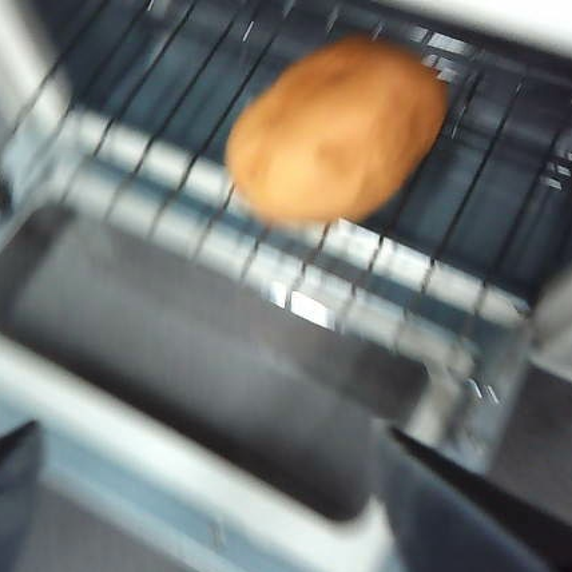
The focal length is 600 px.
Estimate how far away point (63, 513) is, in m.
0.296
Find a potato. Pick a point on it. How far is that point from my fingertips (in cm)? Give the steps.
Where the fingertips would meet: at (217, 435), depth ≈ 13.4 cm
Potato: at (336, 130), depth ≈ 21.8 cm
Forward = object depth - fingertip depth = 21.8 - 13.4 = 8.4 cm
Right of the fingertips ≈ 4.3 cm
Down from the fingertips ≈ -9.4 cm
Distance = sqrt(forward^2 + right^2 + down^2) = sqrt(8.4^2 + 4.3^2 + (-9.4)^2) = 13.3 cm
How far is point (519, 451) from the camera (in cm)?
29.0
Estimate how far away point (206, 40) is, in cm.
34.4
